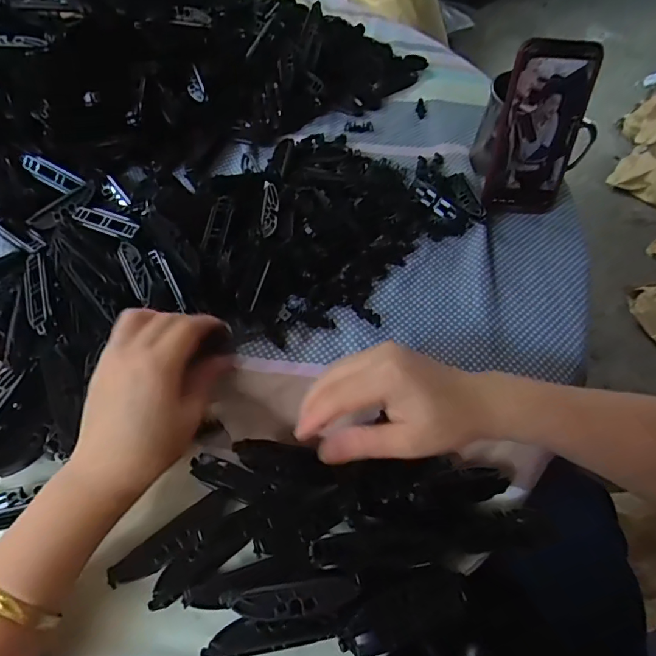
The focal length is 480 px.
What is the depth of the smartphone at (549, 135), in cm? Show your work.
Edge pixels: (564, 39), (516, 211)
True size across the view ~ 17.5 cm
Apparent size = sqrt((564 - 516)**2 + (211 - 39)**2) = 179 px
Distance from the camera = focal length * true size / apparent size = 480 * 17.5 / 179 = 46.9 cm
